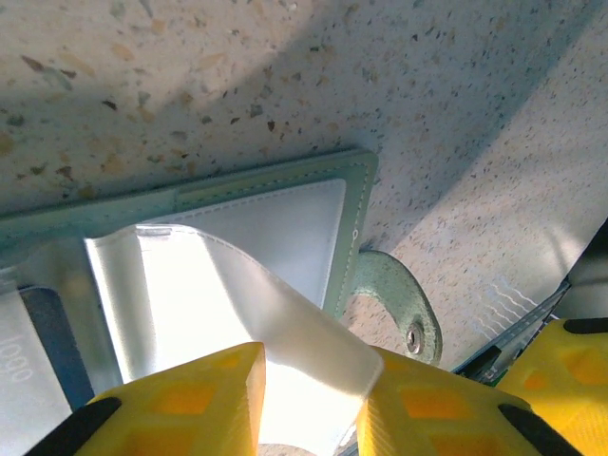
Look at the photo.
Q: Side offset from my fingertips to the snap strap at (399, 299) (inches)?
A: 1.2 inches right
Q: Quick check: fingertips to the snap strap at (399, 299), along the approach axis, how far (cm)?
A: 3.7 centimetres
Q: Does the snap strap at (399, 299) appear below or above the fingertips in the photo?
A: above
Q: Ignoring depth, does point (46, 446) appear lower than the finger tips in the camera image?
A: yes
